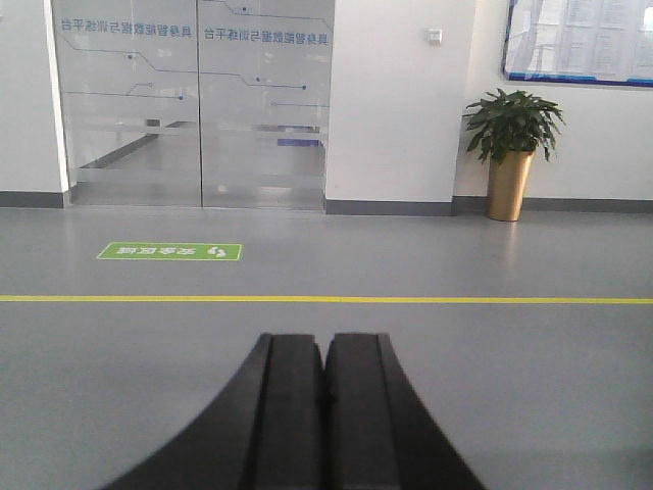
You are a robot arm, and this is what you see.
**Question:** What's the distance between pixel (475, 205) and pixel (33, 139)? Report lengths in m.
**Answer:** 3.165

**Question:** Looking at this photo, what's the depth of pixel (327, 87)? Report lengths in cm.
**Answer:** 340.0

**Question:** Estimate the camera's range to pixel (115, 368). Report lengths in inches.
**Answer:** 66.1

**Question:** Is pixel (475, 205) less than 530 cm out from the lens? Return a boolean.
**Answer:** True

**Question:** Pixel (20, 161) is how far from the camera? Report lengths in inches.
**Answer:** 132.5

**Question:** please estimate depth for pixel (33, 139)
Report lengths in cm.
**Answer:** 333.5

